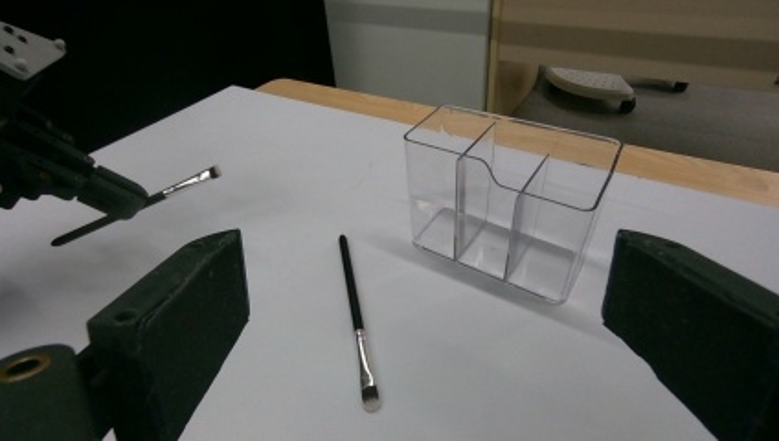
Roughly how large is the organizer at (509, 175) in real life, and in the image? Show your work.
Physical span: about 12.5 cm
Edges: (406, 159), (592, 224)
Span in pixels = sqrt((592 - 406)^2 + (224 - 159)^2) = 197 px
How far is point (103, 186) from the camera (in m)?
0.297
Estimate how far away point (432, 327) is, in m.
0.272
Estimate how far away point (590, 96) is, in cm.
170.7
